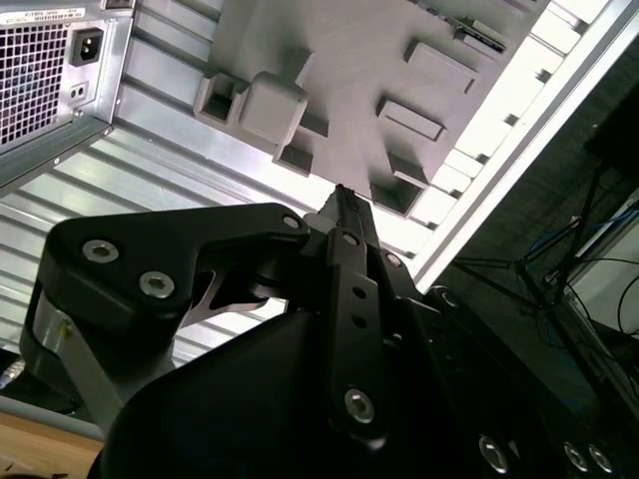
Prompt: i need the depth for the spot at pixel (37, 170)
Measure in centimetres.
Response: The depth is 26.3 centimetres.

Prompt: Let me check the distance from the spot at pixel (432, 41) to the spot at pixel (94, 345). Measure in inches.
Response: 12.4 inches

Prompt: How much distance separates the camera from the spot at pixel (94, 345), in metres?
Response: Depth: 0.070 metres.

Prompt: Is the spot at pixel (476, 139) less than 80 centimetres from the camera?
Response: Yes.

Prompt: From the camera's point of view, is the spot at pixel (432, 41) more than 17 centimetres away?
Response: Yes.

